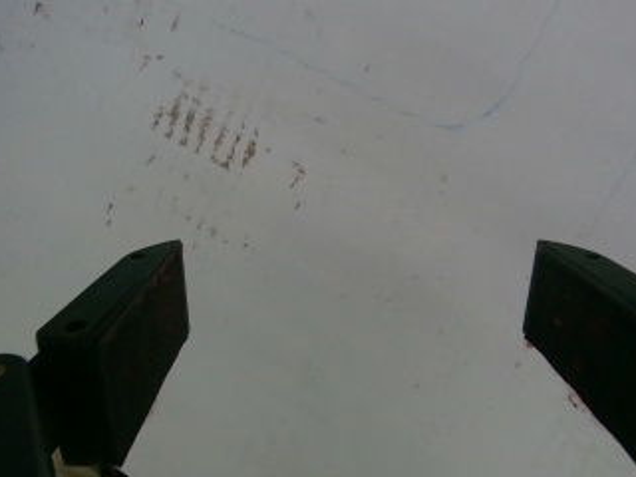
The range from the camera to point <233, 24> is 10.7 in.
The z-distance from the camera to point <519, 400> is 9.8 in.
Between point <154, 86> and point <523, 374>, the one lying at greater depth is point <154, 86>.
A string stretched from point <519, 400> to point <76, 219> would measure 12.4 in.
The distance separating point <523, 374> and point <154, 86> is roughly 11.5 in.
The vector from point <390, 64> to point <183, 134> has a length of 5.5 in.
Looking through the camera, point <390, 64> is about 9.9 in away.
From where the picture was taken, point <76, 219> is about 12.1 in away.
